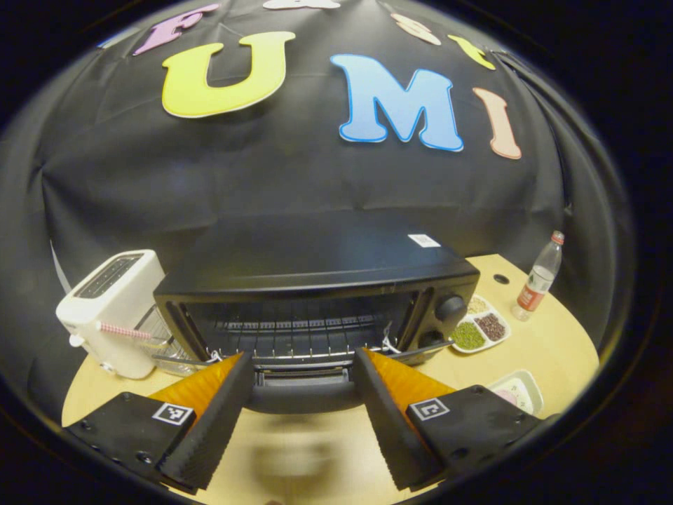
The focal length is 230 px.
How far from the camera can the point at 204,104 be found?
12.17 inches

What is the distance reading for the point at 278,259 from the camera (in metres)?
0.219

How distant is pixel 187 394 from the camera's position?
0.229 feet

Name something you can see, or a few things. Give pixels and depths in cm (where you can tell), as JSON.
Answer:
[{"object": "electric oven", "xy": [310, 280], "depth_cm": 18.5}, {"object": "wooden table", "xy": [555, 344]}, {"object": "wire rack", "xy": [296, 333]}, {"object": "bottle", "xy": [536, 278]}, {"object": "white toaster", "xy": [111, 308], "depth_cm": 16.3}]

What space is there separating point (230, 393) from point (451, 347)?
0.363 meters

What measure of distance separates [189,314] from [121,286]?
0.433 feet

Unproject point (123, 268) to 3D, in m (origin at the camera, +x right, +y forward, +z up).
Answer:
(-0.332, 0.232, -0.028)

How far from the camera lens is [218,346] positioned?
10.13 inches

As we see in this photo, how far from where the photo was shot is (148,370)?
21.4cm

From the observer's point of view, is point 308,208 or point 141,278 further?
point 308,208

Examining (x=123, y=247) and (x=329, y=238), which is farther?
(x=123, y=247)

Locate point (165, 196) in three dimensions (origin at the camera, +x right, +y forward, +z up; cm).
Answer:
(-37.2, 37.8, 14.8)

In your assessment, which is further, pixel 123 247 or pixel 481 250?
pixel 481 250

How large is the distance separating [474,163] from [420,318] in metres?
0.536

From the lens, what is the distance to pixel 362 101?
1.273 feet

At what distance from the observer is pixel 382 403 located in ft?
0.261

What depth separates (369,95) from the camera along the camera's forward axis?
38.4 centimetres

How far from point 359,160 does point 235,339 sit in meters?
0.459
